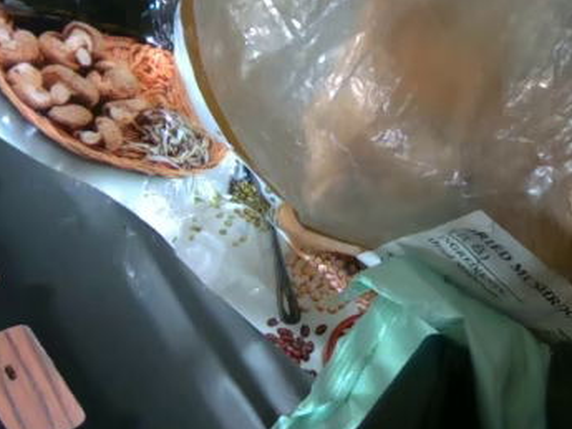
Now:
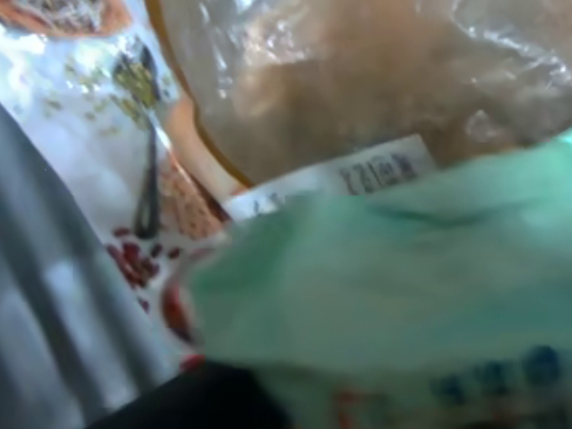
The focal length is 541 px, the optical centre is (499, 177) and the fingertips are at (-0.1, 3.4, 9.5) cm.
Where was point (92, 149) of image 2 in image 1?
[228, 259]
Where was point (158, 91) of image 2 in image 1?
[266, 200]
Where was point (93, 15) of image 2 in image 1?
[202, 150]
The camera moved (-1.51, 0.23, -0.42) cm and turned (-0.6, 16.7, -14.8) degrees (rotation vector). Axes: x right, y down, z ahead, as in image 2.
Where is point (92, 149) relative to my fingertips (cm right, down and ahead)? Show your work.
In image 1: (228, 259)
Lens distortion: small
Corrected for the turn = (228, 259) rotated by (0.6, -16.7, 14.8) degrees = (-24, 160)
Shift in x = -24 - 92 = -116 px
Pixels from centre = -24 - 499 = -523 px
Depth = (focal length * move right - pixels from centre * move ahead) / shift = (541 * (-1.51) - (-523) * (-0.42)) / (-116) = (-816.91 - 219.66) / (-116) = -1036.57 / (-116) = 8.9 cm
Right of the camera ~ -6.8 cm
Down from the camera ~ -0.5 cm
From the fingertips = (right, down, depth) - fingertips = (-6.8, -0.5, 8.9) - (-0.1, 3.4, 9.5) = (-6.7, -3.9, -0.6) cm
Would the fingertips close on that exact spot? no
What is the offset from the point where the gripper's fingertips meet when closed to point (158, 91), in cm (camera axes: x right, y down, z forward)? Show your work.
In image 1: (266, 200)
Lens distortion: small
Corrected for the turn = (266, 200) rotated by (0.6, -16.7, 14.8) degrees = (50, 103)
Shift in x = 50 - 158 = -108 px
Pixels from centre = 50 - 499 = -449 px
Depth = (focal length * move right - pixels from centre * move ahead) / shift = (541 * (-1.51) - (-449) * (-0.42)) / (-108) = (-816.91 - 188.58) / (-108) = -1005.49 / (-108) = 9.3 cm
Right of the camera = (x - centre x) * depth / focal length = (158 - 499) * 9.3 / 541 = -5.9 cm
Down from the camera = (y - centre y) * depth / focal length = (91 - 177) * 9.3 / 541 = -1.5 cm
From the fingertips = (right, down, depth) - fingertips = (-5.9, -1.5, 9.3) - (-0.1, 3.4, 9.5) = (-5.8, -4.9, -0.2) cm
Would the fingertips close on that exact spot? no
